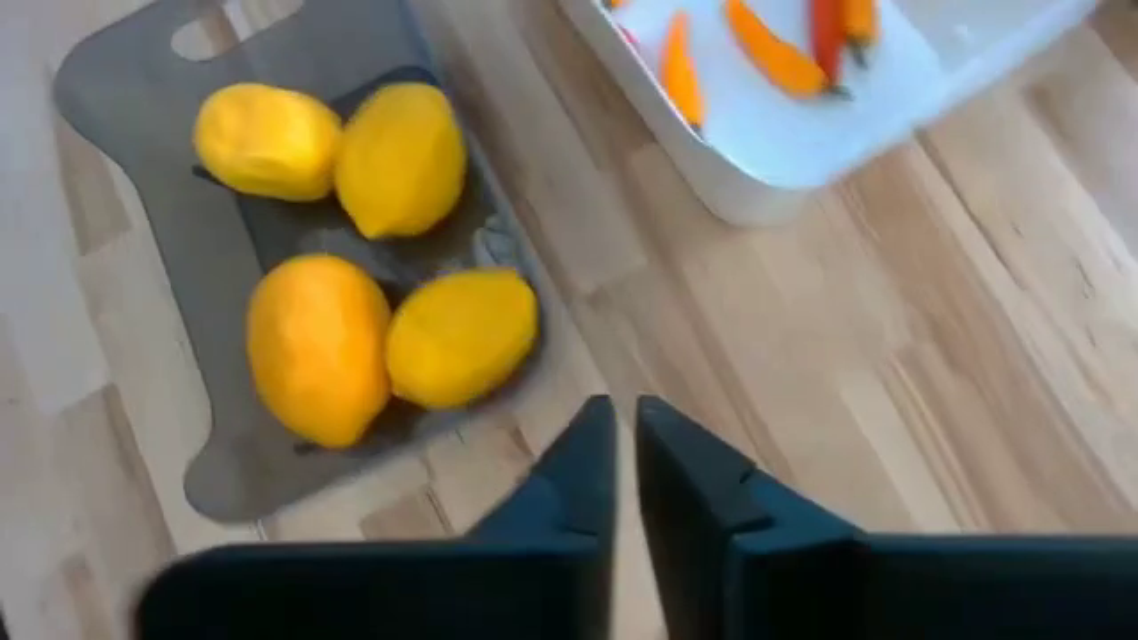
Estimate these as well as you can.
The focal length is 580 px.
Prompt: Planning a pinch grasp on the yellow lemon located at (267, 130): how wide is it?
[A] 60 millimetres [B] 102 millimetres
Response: A

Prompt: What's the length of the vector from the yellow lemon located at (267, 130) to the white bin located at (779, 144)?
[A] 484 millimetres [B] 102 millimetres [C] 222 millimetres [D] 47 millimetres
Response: C

